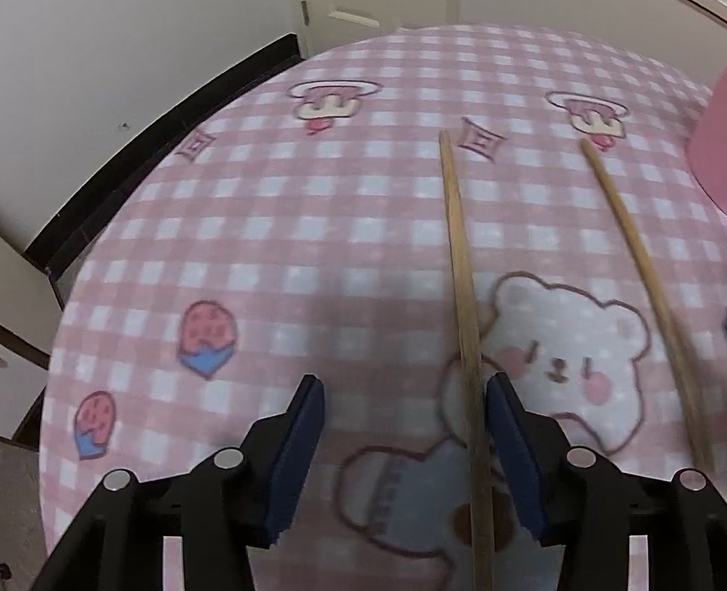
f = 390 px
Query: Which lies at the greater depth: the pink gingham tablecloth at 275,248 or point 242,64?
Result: point 242,64
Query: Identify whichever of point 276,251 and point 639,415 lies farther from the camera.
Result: point 276,251
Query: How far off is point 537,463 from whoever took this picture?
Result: 74 mm
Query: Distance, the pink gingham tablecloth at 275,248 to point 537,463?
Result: 125 mm
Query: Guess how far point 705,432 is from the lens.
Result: 103 mm
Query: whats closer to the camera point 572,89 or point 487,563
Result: point 487,563
